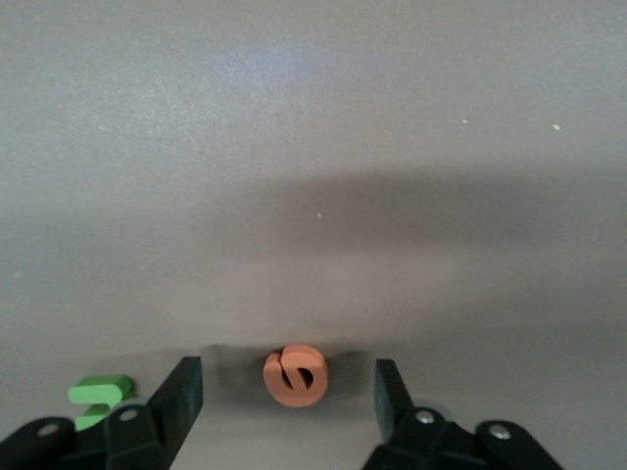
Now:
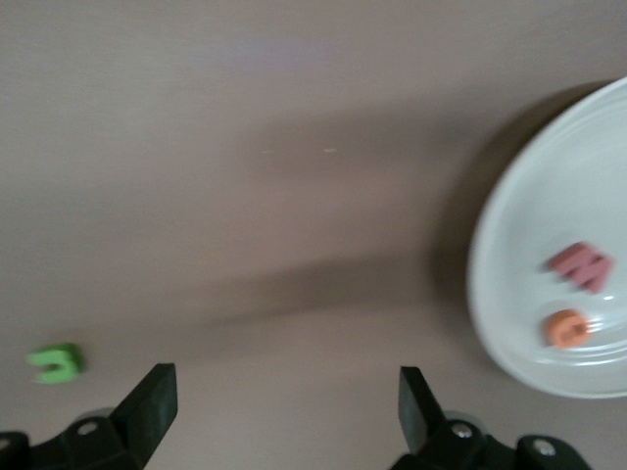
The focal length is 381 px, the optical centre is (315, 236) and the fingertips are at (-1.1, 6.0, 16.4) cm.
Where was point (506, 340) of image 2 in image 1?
out of view
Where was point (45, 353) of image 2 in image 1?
[88, 388]
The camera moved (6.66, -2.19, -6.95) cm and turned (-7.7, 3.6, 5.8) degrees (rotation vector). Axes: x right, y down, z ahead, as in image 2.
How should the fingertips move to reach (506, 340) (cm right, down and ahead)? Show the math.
Same point in image 1: out of view, so can't triangulate
Estimated depth ≈ 23.3 cm
Right of the camera = (x − centre x) × depth / focal length = (506 − 315) × 23.3 / 381 = 11.7 cm
Down from the camera = (y − centre y) × depth / focal length = (340 − 236) × 23.3 / 381 = 6.4 cm
From the fingertips = (right, down, depth) − fingertips = (11.7, 6.4, 23.3) − (-1.1, 6.0, 16.4) = (12.8, 0.4, 6.9) cm
Would the fingertips close on that exact spot? no
